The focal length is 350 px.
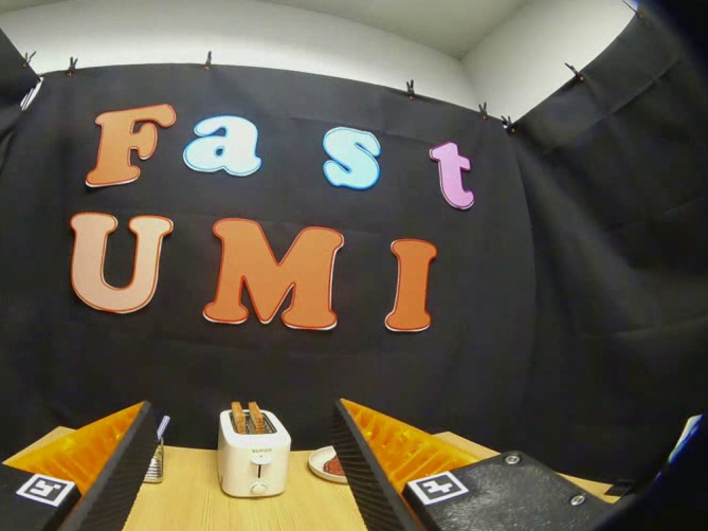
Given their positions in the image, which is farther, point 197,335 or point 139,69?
point 139,69

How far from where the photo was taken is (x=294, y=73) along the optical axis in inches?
41.95

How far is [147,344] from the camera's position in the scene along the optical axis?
69.4 cm

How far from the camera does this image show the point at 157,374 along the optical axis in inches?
27.12

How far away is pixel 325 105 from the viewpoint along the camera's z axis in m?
1.046

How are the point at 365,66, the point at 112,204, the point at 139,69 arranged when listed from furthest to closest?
the point at 365,66 > the point at 139,69 > the point at 112,204

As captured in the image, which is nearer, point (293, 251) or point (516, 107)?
point (293, 251)

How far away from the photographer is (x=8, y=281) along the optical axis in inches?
21.72

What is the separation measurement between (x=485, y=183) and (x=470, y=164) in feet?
0.315

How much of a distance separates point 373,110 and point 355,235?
55.7 cm

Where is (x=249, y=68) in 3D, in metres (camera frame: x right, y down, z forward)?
(-0.314, -0.814, 1.012)

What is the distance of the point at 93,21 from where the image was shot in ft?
3.647

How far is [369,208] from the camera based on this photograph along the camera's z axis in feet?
3.204

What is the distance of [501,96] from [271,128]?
6.208 feet

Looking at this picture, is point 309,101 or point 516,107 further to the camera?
point 516,107

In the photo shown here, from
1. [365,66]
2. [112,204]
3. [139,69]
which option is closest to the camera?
[112,204]

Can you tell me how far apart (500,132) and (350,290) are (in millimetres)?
1131

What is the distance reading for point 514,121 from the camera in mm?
1492

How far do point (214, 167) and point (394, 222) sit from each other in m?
0.535

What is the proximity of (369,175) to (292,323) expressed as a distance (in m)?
0.541

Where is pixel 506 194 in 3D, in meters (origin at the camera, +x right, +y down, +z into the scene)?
(0.620, -0.304, 1.250)

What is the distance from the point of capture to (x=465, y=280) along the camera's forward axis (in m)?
1.064

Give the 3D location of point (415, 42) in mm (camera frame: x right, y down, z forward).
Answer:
(631, -1865, 2080)
